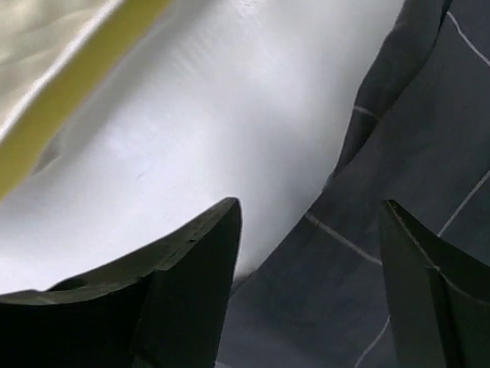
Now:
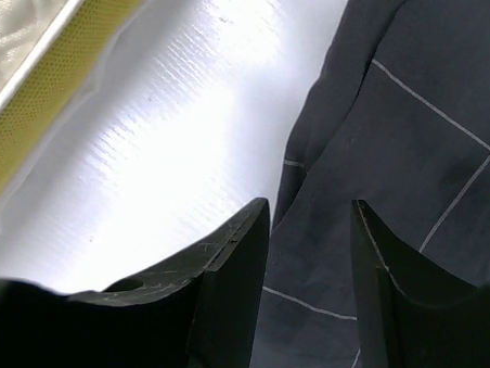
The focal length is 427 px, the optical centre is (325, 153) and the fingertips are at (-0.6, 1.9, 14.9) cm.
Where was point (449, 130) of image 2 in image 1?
out of view
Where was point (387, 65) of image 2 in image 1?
[458, 19]
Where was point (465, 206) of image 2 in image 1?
out of view
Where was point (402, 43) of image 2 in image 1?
[472, 0]
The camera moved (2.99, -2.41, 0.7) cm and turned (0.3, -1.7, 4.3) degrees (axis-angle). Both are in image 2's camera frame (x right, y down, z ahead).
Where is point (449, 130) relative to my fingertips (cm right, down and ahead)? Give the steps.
Match in image 1: out of view, so can't triangulate
Estimated depth ~ 17.9 cm
Right of the camera = (x - centre x) * depth / focal length = (449 - 325) * 17.9 / 427 = 5.2 cm
Down from the camera = (y - centre y) * depth / focal length = (130 - 153) * 17.9 / 427 = -1.0 cm
From the fingertips = (right, down, depth) - fingertips = (5.2, -1.0, 17.9) - (-0.6, 1.9, 14.9) = (5.8, -2.9, 3.0) cm
Between the fingers? no
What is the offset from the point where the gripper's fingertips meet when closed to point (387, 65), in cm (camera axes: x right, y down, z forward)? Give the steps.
Match in image 1: (458, 19)
Lens distortion: small
With the camera's turn undone = (458, 19) rotated by (-0.3, 1.7, -4.3) degrees = (461, 10)
Parallax in x = 461 - 387 = 74 px
Pixels from centre = 461 - 325 = 136 px
Depth = (focal length * move right - pixels from centre * move ahead) / parallax = (427 * 2.99 - 136 * 0.7) / 74 = (1276.73 - 95.2) / 74 = 1181.53 / 74 = 16.0 cm
Right of the camera = (x - centre x) * depth / focal length = (387 - 325) * 16.0 / 427 = 2.3 cm
Down from the camera = (y - centre y) * depth / focal length = (65 - 153) * 16.0 / 427 = -3.3 cm
From the fingertips = (right, down, depth) - fingertips = (2.3, -3.3, 16.0) - (-0.6, 1.9, 14.9) = (2.9, -5.2, 1.1) cm
Between the fingers? no
